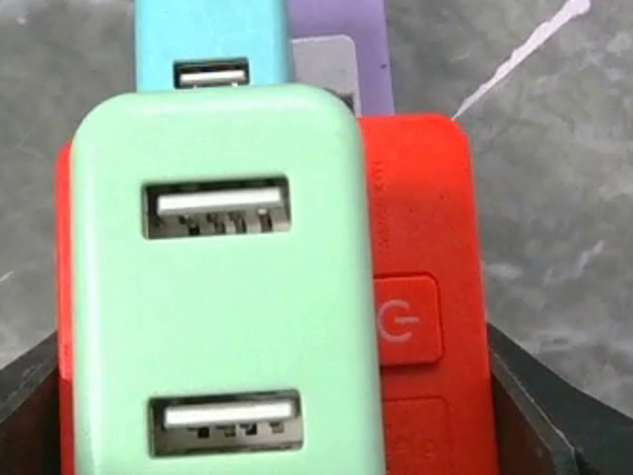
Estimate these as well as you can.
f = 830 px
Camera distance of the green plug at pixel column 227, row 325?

Approximately 0.097 metres

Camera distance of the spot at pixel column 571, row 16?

Approximately 0.238 metres

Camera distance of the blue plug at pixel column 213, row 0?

Approximately 0.138 metres

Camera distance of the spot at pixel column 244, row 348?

Approximately 0.096 metres

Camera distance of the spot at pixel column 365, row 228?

Approximately 0.099 metres

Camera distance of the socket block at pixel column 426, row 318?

Approximately 0.114 metres

